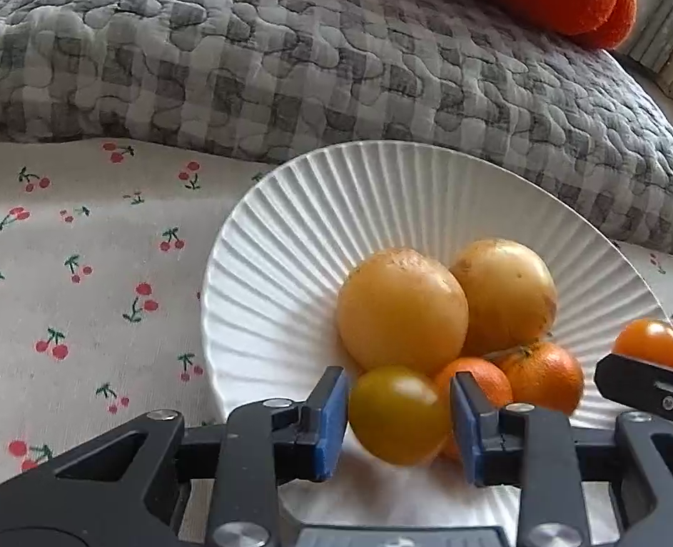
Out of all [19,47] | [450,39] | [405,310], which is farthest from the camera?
[450,39]

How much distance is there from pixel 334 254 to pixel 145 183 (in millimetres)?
102

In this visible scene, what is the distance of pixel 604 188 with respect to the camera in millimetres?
311

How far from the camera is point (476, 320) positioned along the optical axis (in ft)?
0.683

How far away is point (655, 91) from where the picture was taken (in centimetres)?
183.5

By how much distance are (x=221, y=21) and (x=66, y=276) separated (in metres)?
0.146

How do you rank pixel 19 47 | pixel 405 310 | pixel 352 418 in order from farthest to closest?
pixel 19 47, pixel 405 310, pixel 352 418

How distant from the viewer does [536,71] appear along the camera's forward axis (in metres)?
0.314

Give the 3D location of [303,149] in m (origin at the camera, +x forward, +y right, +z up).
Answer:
(0.275, -0.018, 0.065)

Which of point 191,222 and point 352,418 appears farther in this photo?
point 191,222

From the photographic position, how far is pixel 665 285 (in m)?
0.312

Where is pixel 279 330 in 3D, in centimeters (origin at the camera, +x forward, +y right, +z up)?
(18.3, -2.0, -2.0)

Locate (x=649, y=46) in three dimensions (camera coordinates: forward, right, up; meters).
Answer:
(1.828, 1.308, 0.968)

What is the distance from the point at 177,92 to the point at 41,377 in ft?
0.494

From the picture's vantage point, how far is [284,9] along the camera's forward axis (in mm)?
265

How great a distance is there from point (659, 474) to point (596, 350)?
0.175 m

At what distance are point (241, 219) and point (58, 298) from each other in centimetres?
8.4

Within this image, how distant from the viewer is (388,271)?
0.188 meters

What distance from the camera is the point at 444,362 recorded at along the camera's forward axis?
185 millimetres

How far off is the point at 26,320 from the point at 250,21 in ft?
0.596

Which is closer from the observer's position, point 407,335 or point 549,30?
point 407,335

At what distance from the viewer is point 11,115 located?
0.229m

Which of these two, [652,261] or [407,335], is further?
[652,261]
